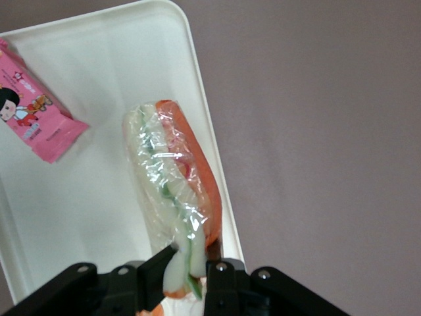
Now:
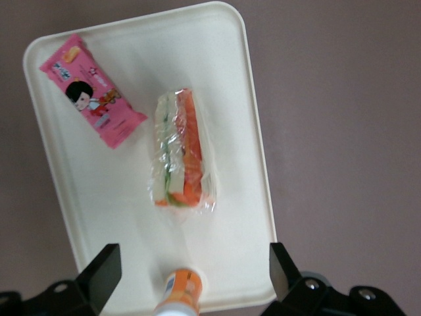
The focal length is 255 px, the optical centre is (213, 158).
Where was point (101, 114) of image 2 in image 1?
[30, 124]
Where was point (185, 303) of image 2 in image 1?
out of view
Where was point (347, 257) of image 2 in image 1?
[322, 266]
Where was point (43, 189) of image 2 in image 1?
out of view
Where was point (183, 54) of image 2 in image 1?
[125, 55]
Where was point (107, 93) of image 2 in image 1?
[36, 100]
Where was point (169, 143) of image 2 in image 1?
moved
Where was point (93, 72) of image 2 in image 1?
[18, 77]
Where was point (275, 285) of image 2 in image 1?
on the gripper
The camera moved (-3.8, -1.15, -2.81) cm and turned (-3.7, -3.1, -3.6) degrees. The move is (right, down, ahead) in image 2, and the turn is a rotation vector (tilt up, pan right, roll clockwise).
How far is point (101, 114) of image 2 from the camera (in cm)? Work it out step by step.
Same point in image 1: (30, 124)
Lens distortion: small
Corrected for the turn = (30, 124) rotated by (3.7, 3.1, 3.6) degrees = (51, 98)
Disparity in x = 51 - 101 = -50 px
Pixels from centre = 51 - 213 = -162 px
Depth = (focal length * move right - pixels from centre * move ahead) / disparity = (255 * (-3.8) - (-162) * (-2.81)) / (-50) = (-969 - 455.22) / (-50) = -1424.22 / (-50) = 28.5 cm
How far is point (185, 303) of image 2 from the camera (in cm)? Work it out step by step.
Same point in image 1: out of view, so can't triangulate
Estimated depth ~ 27.5 cm
